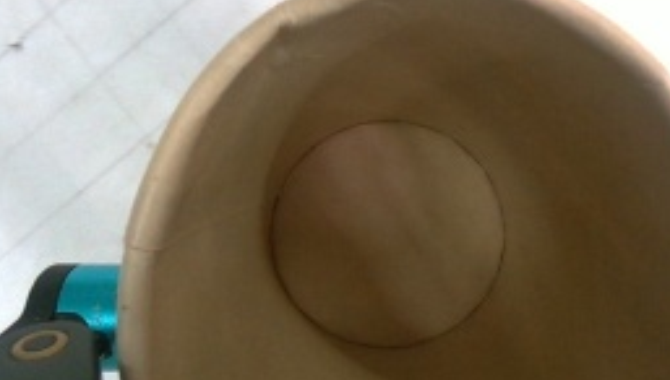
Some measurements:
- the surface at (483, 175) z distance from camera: 10.8 centimetres
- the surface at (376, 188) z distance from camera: 11.1 centimetres
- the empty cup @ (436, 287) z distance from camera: 11.5 centimetres
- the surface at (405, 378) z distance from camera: 10.5 centimetres
